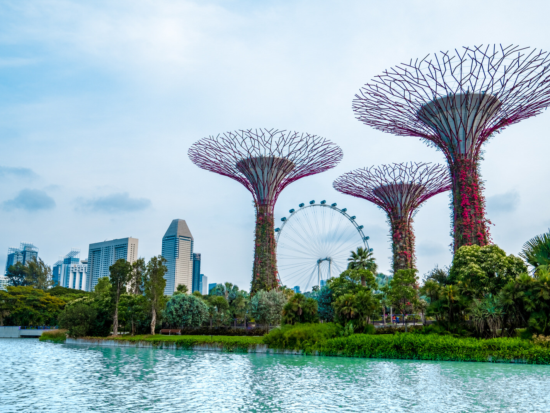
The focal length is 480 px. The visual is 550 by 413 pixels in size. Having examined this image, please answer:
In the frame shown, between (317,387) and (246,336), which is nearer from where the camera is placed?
(317,387)

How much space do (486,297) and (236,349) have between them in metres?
16.2

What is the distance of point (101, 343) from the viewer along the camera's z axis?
4200cm

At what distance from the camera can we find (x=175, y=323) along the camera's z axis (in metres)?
44.3

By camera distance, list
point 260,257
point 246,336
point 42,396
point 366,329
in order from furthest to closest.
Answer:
point 260,257 > point 246,336 > point 366,329 > point 42,396

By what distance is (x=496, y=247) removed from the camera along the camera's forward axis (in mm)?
30584

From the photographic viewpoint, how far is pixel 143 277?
156ft

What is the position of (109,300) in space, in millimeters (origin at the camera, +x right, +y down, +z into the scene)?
(-16579, 9395, 47395)

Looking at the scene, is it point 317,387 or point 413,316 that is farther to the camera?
point 413,316

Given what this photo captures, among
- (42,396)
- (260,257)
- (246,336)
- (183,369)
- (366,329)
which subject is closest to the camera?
(42,396)

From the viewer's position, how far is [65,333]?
164 feet

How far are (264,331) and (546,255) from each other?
22373 mm

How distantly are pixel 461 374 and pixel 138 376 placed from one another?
13.2 meters

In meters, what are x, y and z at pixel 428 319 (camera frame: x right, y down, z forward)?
(12.44, 9.16, 38.60)

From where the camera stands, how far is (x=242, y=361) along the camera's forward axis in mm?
25982

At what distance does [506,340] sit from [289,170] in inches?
1099

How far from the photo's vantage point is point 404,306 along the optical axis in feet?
121

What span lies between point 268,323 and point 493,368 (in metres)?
24.3

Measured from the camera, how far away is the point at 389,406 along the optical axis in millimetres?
13228

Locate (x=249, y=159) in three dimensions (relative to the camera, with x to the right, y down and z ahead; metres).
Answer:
(-2.49, -4.60, 46.38)

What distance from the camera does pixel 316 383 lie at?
17.6m

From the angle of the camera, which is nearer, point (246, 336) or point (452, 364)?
point (452, 364)

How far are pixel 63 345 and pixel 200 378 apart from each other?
29537 mm
